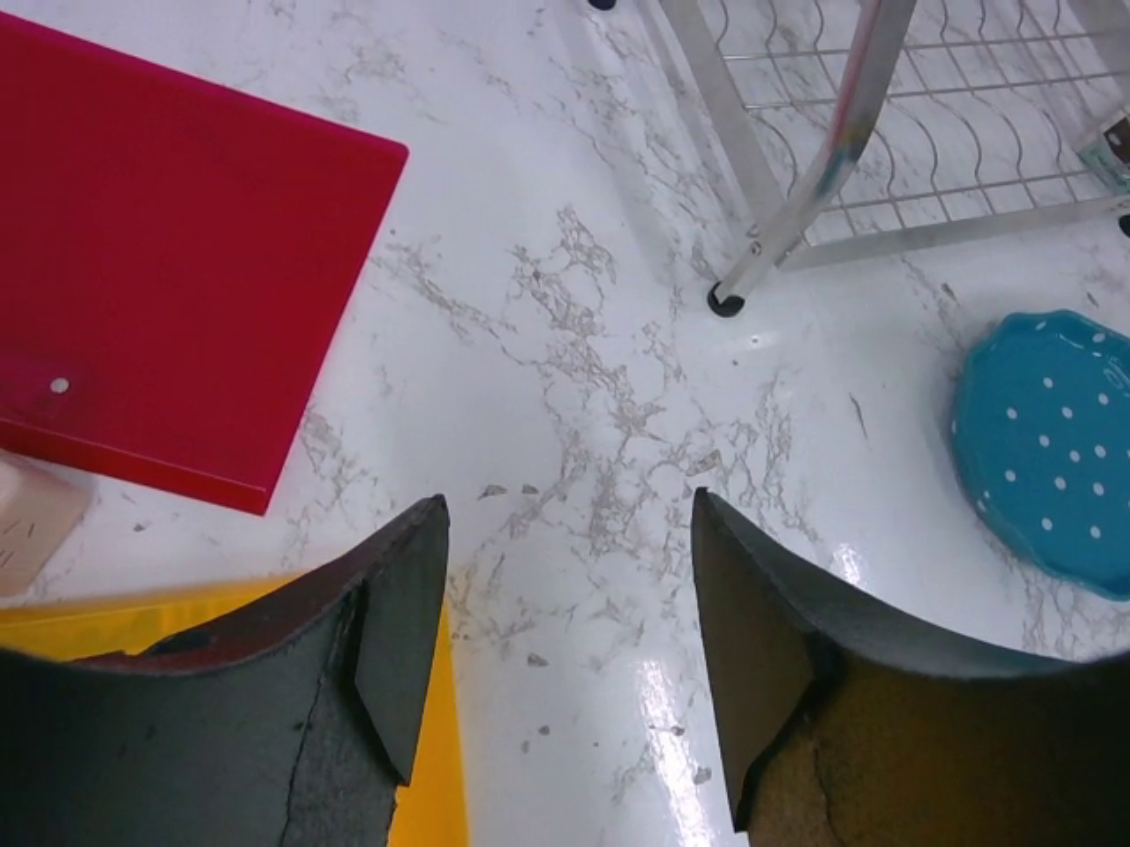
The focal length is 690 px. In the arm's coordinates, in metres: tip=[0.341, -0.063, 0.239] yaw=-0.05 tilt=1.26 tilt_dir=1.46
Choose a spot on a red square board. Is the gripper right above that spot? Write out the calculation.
Red square board: at (189, 221)
Going straight down, the gripper lands at: (493, 621)
Offset right in the image ≈ -0.181 m
Offset up in the image ≈ 0.212 m
Image right, in the arm's axes = (cos(yaw), sin(yaw)) = (cos(-0.05), sin(-0.05)) = (0.999, -0.050)
Image up, in the arm's axes = (-sin(yaw), cos(yaw)) = (0.050, 0.999)
Move = offset right * image right + offset up * image up = -0.181 * (0.999, -0.050) + 0.212 * (0.050, 0.999) = (-0.170, 0.221) m
Target = tip + move = (0.341, -0.063) + (-0.170, 0.221) = (0.171, 0.158) m
Distance to move = sqrt((-0.170)^2 + 0.221^2) = 0.279 m
Lined up (within 0.02 m)? 0.279 >= 0.02, so no
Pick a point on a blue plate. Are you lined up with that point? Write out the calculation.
Blue plate: at (1042, 404)
Going straight down, the gripper lands at: (493, 621)
Offset right in the image ≈ 0.364 m
Offset up in the image ≈ 0.146 m
Image right, in the arm's axes = (cos(yaw), sin(yaw)) = (cos(-0.05), sin(-0.05)) = (0.999, -0.050)
Image up, in the arm's axes = (-sin(yaw), cos(yaw)) = (0.050, 0.999)
Move = offset right * image right + offset up * image up = 0.364 * (0.999, -0.050) + 0.146 * (0.050, 0.999) = (0.371, 0.128) m
Target = tip + move = (0.341, -0.063) + (0.371, 0.128) = (0.712, 0.065) m
Distance to move = sqrt(0.371^2 + 0.128^2) = 0.392 m
Lined up (within 0.02 m)? 0.392 >= 0.02, so no
